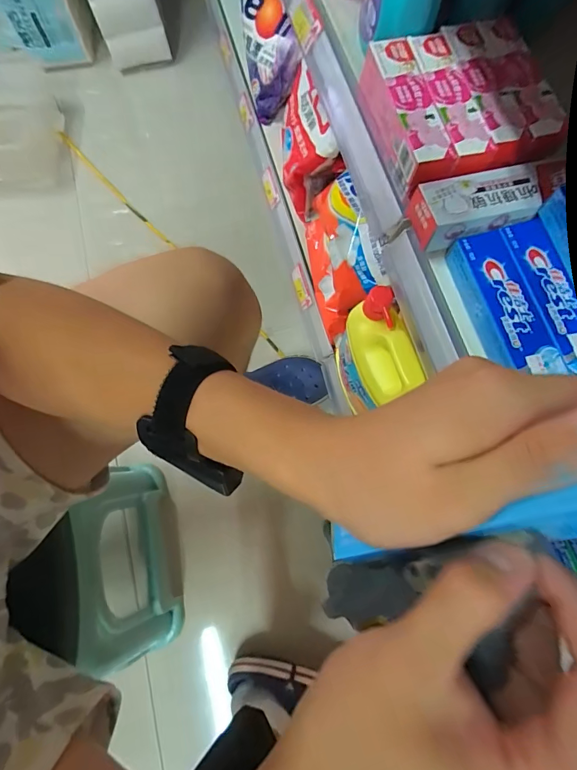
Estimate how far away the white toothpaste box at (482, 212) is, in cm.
35.1
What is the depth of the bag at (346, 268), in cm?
64.6
